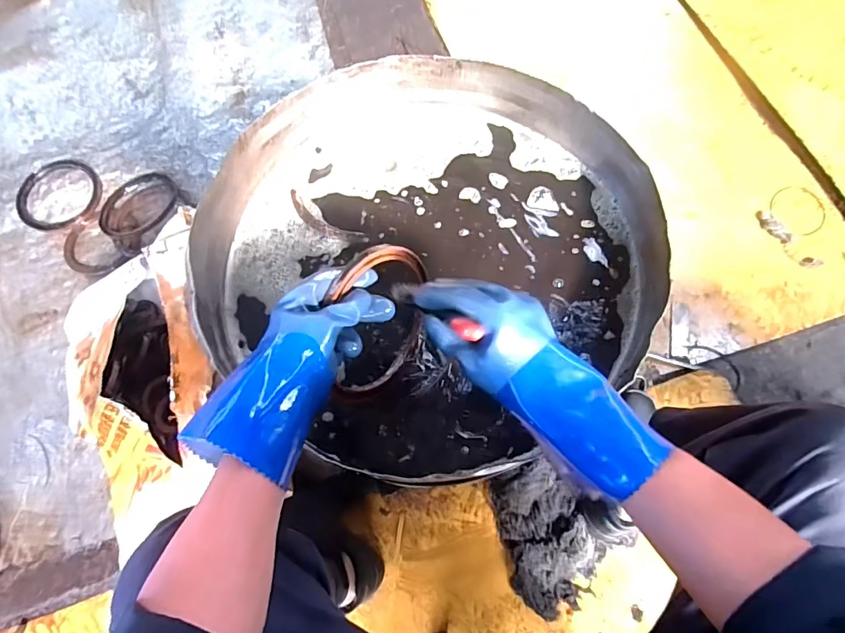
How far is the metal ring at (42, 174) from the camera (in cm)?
97.1
